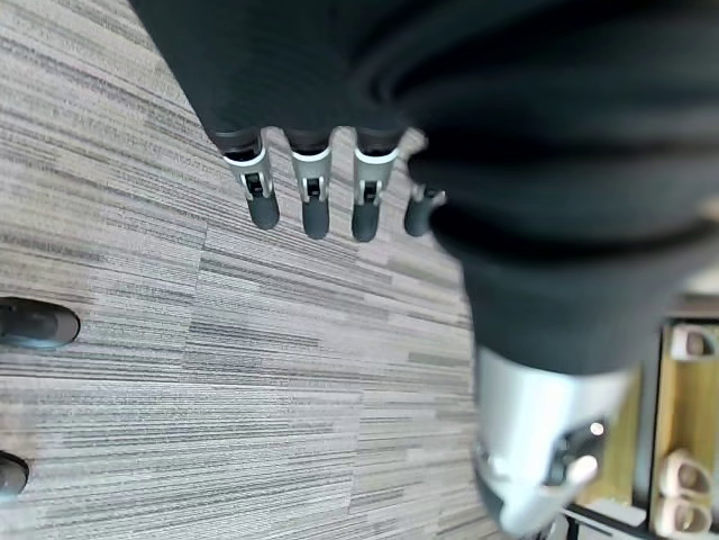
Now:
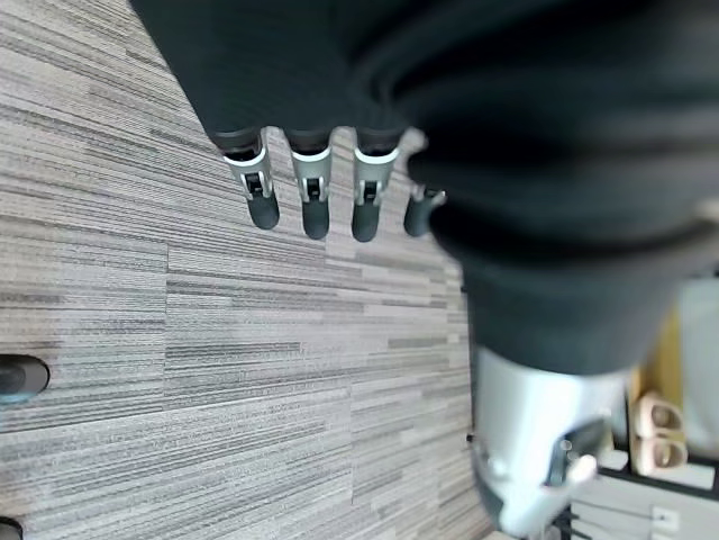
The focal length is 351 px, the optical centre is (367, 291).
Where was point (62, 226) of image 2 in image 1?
[112, 190]
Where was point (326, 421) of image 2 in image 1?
[334, 423]
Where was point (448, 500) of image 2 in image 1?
[448, 529]
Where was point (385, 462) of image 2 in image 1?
[388, 476]
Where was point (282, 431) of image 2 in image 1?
[289, 424]
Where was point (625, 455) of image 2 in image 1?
[643, 512]
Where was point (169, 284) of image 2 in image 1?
[203, 260]
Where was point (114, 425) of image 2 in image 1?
[130, 388]
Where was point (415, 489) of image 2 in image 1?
[414, 511]
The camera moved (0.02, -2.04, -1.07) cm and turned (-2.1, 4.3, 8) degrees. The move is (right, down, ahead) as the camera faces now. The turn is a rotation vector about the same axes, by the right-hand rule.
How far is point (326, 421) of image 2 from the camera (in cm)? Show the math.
Match in image 1: (334, 423)
Lens distortion: small
With the camera's turn undone = (334, 423) rotated by (2.1, -4.3, -8) degrees = (326, 415)
Parallax in y = 415 - 421 = -6 px, too small to triangulate
Depth ~ 83.8 cm
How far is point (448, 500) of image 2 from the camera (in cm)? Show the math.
Match in image 1: (448, 529)
Lens distortion: small
With the camera's turn undone = (448, 529) rotated by (2.1, -4.3, -8) degrees = (449, 496)
Parallax in y = 496 - 500 = -4 px, too small to triangulate
Depth ~ 115.8 cm
